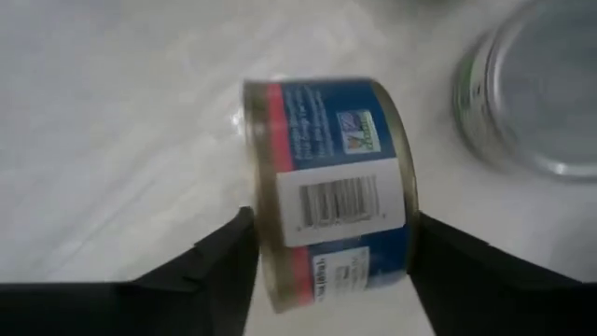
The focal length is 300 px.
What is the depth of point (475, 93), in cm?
12.8
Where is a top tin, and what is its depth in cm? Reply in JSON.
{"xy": [542, 65], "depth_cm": 11.8}
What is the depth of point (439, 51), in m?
0.151
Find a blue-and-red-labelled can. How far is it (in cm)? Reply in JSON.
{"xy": [337, 205], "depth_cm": 7.6}
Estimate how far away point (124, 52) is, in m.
0.149
